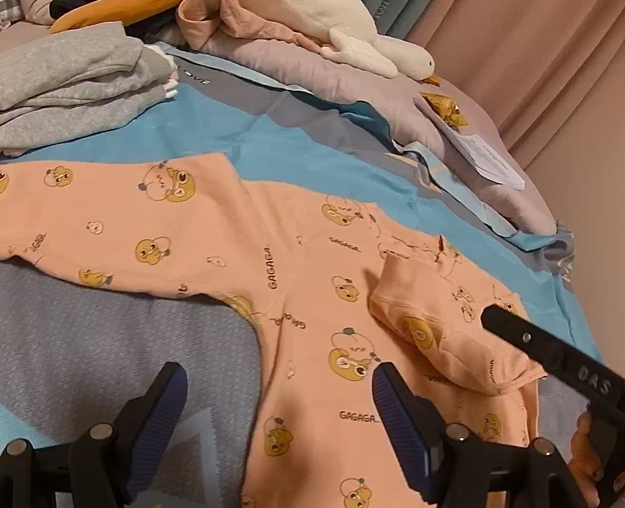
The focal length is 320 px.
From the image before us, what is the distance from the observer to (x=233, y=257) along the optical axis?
22.5cm

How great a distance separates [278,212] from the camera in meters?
0.279

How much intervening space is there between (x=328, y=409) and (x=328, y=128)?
376mm

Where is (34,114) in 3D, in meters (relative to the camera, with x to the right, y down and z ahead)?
(-0.256, -0.144, 0.195)

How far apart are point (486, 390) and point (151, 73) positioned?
48.5 centimetres

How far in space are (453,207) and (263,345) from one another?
16.91 inches

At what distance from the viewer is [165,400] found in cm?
8.1

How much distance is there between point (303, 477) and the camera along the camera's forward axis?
151 mm

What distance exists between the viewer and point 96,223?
190 mm

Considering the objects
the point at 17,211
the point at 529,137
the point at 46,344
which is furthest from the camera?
the point at 529,137

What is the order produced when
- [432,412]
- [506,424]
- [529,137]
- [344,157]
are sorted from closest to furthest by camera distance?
[432,412] → [506,424] → [344,157] → [529,137]

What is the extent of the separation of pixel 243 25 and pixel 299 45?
0.188 metres

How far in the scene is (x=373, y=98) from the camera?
20.38 inches

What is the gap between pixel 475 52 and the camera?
41.05 inches

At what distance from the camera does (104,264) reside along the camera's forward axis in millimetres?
174

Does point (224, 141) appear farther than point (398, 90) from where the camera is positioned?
No

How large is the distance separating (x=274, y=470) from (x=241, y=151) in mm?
285

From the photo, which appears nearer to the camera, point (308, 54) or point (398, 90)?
point (308, 54)

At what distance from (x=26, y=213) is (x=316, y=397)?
24.6 centimetres

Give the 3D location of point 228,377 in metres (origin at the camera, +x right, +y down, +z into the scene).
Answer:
(-0.049, 0.073, 0.175)

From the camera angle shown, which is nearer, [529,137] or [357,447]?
[357,447]

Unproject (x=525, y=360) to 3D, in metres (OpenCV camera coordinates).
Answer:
(0.271, 0.123, 0.320)

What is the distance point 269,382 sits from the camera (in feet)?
0.591
